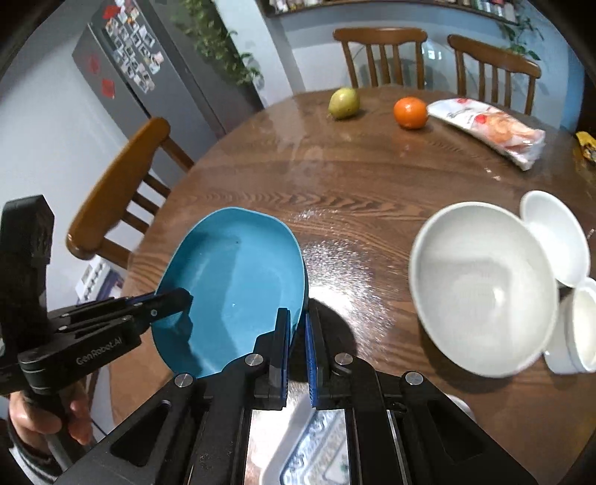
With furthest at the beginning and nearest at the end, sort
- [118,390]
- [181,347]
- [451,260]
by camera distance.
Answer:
1. [118,390]
2. [451,260]
3. [181,347]

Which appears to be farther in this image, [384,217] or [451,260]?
[384,217]

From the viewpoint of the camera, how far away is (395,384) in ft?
0.224

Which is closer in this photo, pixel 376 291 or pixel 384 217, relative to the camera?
pixel 376 291

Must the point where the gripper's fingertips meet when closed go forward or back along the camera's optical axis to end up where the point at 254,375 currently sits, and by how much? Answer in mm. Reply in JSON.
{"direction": "back", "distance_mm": 57}

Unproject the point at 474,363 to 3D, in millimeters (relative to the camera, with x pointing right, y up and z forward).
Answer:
(115, -70, 102)

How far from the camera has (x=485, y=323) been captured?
0.473ft

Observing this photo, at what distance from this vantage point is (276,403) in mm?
66

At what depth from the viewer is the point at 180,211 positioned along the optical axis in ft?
1.217

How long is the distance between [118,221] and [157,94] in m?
0.924

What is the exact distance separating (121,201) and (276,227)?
0.452 metres

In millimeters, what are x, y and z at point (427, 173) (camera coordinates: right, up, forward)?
(173, 107, 252)

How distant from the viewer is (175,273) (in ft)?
0.571

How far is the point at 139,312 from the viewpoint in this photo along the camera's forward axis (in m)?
0.123

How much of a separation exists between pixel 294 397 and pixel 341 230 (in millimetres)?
175

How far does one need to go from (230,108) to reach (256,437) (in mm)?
1363

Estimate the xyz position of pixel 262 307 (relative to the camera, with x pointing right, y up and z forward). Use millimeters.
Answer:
(-22, -36, 154)

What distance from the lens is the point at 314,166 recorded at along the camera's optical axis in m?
0.318

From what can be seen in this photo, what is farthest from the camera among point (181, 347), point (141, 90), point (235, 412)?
point (141, 90)

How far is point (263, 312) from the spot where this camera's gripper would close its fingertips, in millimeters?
32

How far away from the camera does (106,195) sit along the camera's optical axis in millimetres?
354

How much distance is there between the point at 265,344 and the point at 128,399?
0.294 m

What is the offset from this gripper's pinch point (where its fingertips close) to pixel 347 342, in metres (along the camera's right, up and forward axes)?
(0.044, -0.038, 0.057)

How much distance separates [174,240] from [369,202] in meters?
0.295

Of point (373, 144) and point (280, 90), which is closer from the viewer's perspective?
point (373, 144)

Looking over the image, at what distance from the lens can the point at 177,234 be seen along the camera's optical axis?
1.107ft

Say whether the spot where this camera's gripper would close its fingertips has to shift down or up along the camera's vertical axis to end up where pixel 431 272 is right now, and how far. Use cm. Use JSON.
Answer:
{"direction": "up", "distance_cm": 2.3}
